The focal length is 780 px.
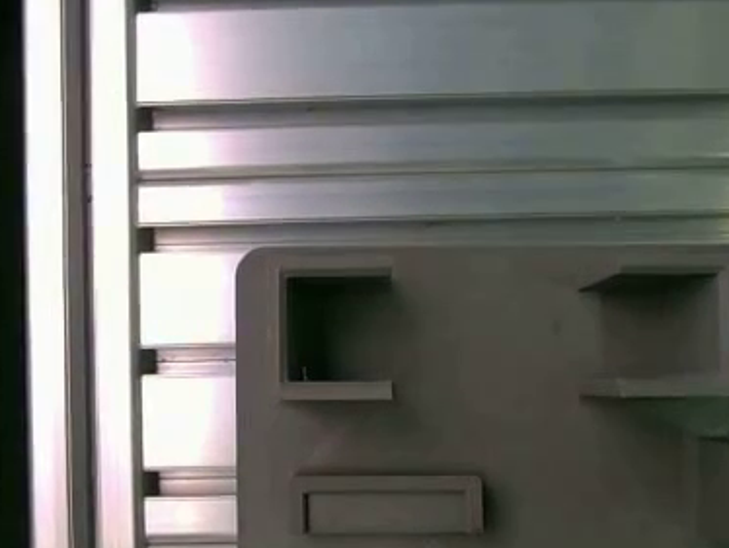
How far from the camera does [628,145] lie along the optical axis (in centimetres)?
26.2

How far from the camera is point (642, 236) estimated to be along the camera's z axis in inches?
10.20

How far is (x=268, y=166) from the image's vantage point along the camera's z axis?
260 millimetres

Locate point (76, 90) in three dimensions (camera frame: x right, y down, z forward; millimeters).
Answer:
(-97, -61, 264)

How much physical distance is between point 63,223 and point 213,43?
7.7 centimetres

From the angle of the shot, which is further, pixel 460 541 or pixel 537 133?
pixel 537 133

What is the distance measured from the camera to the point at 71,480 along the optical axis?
0.802 feet

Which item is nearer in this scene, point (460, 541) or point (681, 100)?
point (460, 541)

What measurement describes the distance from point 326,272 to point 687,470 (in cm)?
13.1

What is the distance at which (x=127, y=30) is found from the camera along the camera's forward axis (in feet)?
0.864

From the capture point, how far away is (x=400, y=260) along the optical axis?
0.249m

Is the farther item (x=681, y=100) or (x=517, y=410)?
(x=681, y=100)

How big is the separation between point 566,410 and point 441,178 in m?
0.085

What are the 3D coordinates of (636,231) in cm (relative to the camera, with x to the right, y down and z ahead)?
(8.9, -1.4, 25.9)

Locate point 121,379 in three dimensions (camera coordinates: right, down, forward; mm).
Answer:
(-79, 34, 248)

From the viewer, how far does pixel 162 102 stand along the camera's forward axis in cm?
26.1

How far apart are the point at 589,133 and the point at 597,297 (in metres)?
0.055

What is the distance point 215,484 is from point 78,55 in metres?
0.151

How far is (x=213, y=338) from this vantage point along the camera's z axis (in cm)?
25.1

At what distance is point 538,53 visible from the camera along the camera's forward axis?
26.4cm
